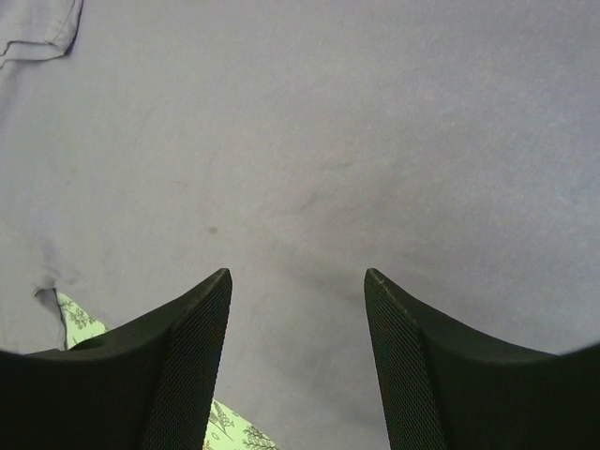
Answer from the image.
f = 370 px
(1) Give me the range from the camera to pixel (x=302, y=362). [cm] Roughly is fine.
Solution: 23 cm
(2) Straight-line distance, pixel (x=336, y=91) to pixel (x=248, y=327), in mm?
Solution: 155 mm
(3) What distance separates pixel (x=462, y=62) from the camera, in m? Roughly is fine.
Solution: 0.18 m
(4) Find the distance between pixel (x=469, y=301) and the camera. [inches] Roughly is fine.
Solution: 7 in
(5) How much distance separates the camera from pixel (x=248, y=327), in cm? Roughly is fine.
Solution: 24 cm
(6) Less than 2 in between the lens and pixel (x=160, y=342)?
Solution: no
